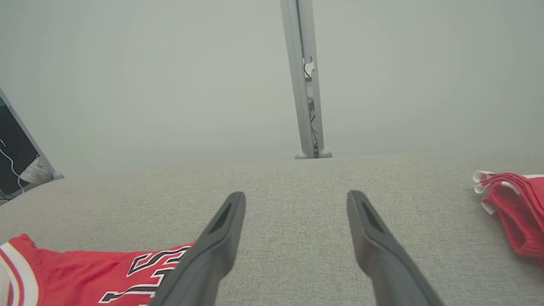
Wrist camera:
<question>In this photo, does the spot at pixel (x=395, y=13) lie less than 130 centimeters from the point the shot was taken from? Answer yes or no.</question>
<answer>Yes</answer>
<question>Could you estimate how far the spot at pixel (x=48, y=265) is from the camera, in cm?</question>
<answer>25.8 centimeters</answer>
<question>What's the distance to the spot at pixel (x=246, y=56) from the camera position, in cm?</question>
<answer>70.8 centimeters</answer>
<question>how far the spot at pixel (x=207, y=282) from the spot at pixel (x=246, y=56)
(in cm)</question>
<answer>70.4 centimeters</answer>
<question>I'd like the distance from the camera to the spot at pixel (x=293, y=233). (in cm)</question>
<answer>28.6 centimeters</answer>
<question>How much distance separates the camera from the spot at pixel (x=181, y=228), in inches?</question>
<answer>13.2 inches</answer>
